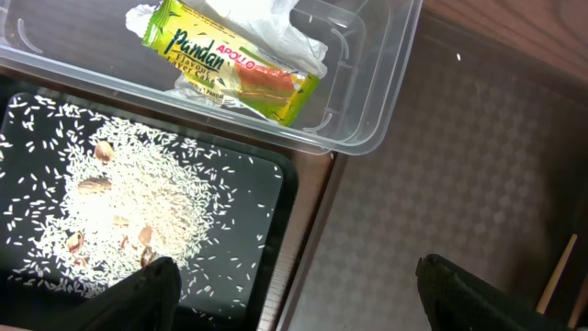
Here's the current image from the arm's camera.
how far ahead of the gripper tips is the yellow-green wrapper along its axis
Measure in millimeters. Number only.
186

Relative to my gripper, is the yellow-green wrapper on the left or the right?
left

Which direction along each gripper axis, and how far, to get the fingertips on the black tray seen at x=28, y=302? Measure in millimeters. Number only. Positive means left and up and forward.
(241, -155, 114)

